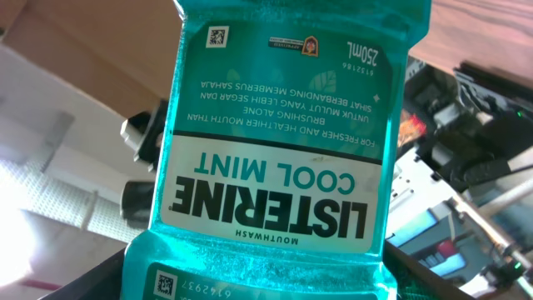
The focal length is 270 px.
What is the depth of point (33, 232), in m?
1.608
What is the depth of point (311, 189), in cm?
7.3
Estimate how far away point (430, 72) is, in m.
2.583
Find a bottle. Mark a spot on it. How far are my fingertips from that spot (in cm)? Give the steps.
Where the fingertips would meet: pixel (263, 248), depth ≈ 9.5 cm
Bottle: pixel (265, 232), depth ≈ 7.2 cm
Forward = object depth - fingertip depth = 7.2 - 9.5 = -2.3 cm
Right of the fingertips ≈ 0.1 cm
Down from the fingertips ≈ -1.3 cm
Distance = sqrt(forward^2 + right^2 + down^2) = sqrt((-2.3)^2 + 0.1^2 + (-1.3)^2) = 2.6 cm
